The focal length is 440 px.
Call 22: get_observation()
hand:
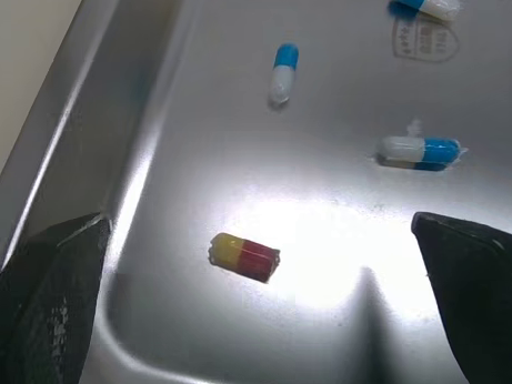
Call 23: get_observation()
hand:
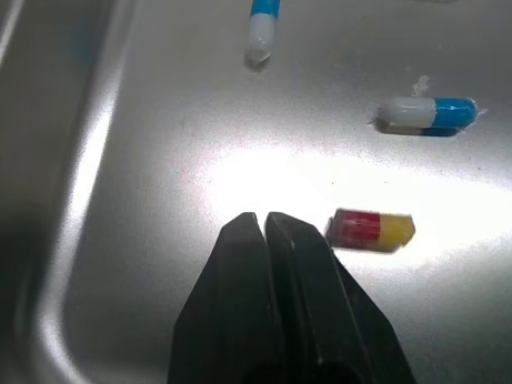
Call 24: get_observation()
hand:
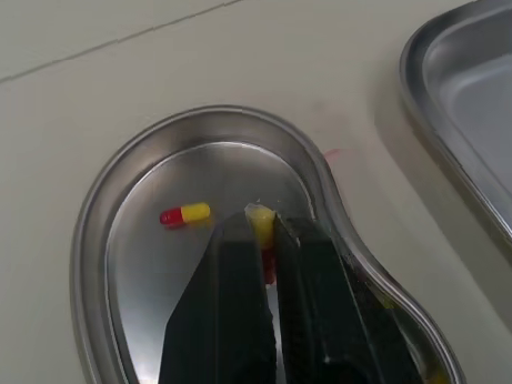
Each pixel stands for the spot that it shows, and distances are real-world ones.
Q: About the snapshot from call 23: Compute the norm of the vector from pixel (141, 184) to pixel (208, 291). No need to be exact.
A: 5cm.
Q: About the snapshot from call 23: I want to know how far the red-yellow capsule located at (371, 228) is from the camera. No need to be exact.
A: 11cm.
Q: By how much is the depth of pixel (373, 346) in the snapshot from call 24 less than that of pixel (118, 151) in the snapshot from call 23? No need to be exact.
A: 5cm.
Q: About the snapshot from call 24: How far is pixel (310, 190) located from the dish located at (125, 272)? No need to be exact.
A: 9cm.
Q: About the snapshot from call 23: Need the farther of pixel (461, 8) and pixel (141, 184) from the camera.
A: Pixel (461, 8).
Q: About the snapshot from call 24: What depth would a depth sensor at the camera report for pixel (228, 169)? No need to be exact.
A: 21cm.
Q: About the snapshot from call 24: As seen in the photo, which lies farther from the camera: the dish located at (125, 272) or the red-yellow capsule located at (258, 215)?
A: The dish.
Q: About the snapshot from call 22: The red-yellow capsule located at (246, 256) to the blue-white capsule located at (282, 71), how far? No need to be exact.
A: 6cm.
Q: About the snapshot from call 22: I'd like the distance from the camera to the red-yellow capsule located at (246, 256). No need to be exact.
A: 12cm.
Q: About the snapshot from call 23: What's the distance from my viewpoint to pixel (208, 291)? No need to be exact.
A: 7cm.
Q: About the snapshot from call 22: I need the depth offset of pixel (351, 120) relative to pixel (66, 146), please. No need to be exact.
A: 4cm.
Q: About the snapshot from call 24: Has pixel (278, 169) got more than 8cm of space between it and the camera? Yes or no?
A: Yes.
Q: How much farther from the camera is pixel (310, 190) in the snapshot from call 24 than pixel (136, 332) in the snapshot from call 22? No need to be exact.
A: 8cm.
